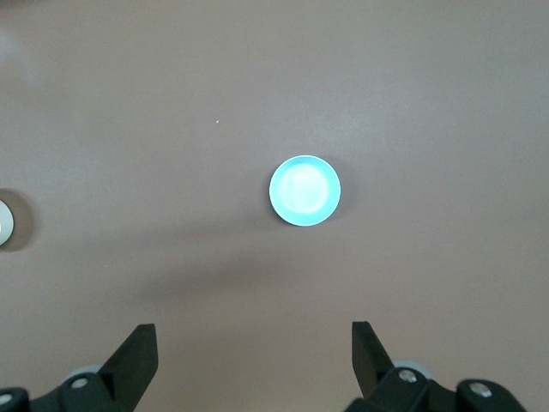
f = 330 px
### What about the blue bowl at (305, 188), within 110 cm of the jaw tips?
(a) No
(b) Yes
(b)

